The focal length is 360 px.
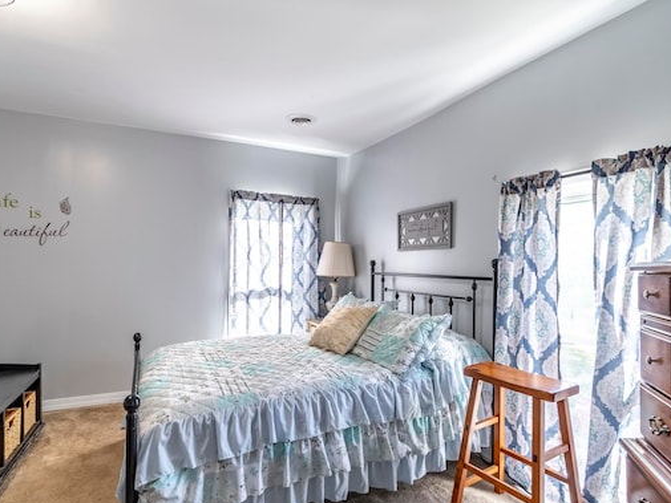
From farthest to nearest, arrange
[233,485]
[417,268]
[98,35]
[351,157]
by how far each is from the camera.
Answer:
[351,157]
[417,268]
[98,35]
[233,485]

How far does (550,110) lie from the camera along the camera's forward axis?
7.32ft

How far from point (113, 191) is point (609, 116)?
145 inches

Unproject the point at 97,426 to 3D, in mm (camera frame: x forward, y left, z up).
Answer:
(2739, 1898, -1397)

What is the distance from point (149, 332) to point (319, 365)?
207cm

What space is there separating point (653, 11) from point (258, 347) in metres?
2.79

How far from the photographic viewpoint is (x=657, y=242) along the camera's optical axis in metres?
1.70

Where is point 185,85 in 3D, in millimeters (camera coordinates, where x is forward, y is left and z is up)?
(2520, 1081, 1187)

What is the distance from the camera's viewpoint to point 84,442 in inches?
98.3

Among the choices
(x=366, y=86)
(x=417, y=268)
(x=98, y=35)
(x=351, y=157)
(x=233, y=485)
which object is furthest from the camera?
(x=351, y=157)

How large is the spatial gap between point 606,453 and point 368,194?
2.79 m

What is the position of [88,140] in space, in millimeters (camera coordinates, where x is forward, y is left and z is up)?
(3140, 2266, 1020)

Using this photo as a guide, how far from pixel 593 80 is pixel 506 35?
498 millimetres

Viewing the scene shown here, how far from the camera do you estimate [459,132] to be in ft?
9.39

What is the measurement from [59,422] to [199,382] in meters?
1.92

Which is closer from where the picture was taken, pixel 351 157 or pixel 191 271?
pixel 191 271

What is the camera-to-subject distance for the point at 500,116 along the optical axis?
2534 mm

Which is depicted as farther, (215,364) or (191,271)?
(191,271)

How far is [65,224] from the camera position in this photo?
306 centimetres

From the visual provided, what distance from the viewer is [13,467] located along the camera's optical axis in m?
2.14

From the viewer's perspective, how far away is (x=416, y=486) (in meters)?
2.22

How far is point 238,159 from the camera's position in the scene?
3.80 meters

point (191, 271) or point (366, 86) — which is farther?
point (191, 271)
